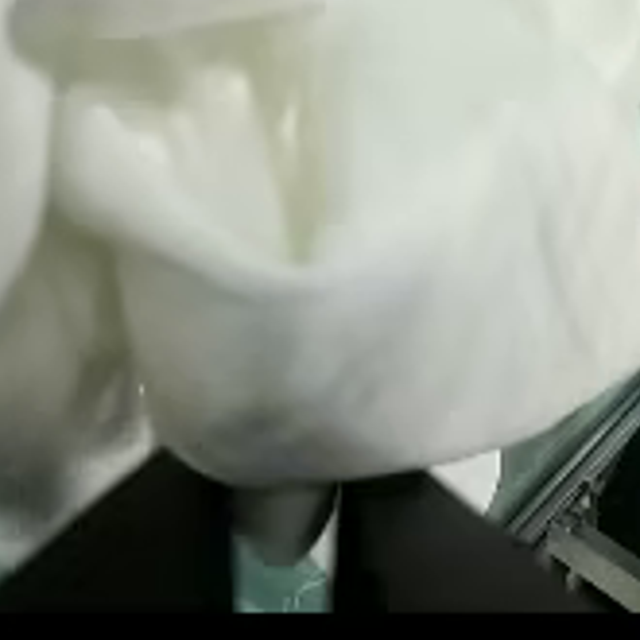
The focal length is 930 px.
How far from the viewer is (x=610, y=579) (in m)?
0.504

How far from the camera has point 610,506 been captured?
0.586 meters

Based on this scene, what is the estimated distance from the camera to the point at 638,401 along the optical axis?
63.9 centimetres

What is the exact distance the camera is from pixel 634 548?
56.7 cm

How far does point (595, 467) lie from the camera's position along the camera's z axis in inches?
22.59
